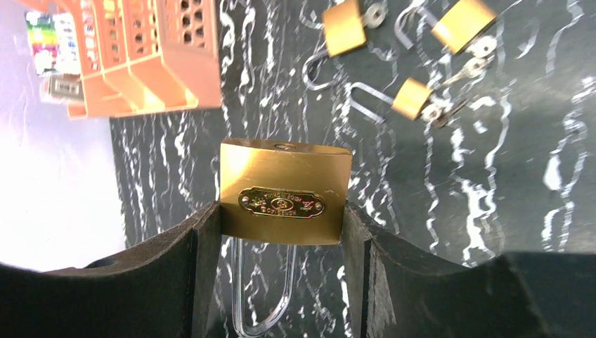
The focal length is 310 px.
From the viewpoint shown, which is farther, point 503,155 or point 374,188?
point 374,188

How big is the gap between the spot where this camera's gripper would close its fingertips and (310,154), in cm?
3.5

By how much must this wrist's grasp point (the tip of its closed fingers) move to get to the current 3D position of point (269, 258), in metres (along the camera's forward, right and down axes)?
(0.284, -0.033, 0.105)

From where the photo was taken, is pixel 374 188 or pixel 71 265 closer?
pixel 374 188

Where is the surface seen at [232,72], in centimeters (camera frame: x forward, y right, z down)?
(42.4, -9.1, -13.9)

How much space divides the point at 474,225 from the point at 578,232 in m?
0.07

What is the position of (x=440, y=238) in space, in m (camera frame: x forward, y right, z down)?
(0.294, 0.137, 0.064)

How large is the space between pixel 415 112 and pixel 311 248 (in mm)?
209

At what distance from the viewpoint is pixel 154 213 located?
603 millimetres

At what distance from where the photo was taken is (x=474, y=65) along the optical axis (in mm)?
255

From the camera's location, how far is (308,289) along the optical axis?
40.0 centimetres

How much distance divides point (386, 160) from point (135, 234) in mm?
588

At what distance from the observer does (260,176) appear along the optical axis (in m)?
0.13

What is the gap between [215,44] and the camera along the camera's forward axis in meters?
0.43

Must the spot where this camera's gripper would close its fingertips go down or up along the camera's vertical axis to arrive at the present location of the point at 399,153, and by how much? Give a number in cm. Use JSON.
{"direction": "up", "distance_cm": 3.6}

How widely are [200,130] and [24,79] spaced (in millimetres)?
398

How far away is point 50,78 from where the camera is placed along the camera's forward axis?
0.48 meters

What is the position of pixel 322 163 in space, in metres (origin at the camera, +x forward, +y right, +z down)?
(0.130, 0.010, -0.004)

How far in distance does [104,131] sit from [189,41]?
1.350 feet

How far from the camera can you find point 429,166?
0.29 m

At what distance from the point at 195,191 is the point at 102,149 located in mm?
340

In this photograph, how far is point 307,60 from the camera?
347 millimetres

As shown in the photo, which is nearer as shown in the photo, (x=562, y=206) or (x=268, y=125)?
(x=562, y=206)

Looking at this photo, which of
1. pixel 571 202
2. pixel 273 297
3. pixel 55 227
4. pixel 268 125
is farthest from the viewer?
pixel 55 227

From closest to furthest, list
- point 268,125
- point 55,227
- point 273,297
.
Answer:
point 268,125 → point 273,297 → point 55,227

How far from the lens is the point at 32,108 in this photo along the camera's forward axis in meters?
0.59

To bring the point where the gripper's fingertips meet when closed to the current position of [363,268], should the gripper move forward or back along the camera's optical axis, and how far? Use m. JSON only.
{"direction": "back", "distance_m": 0.055}
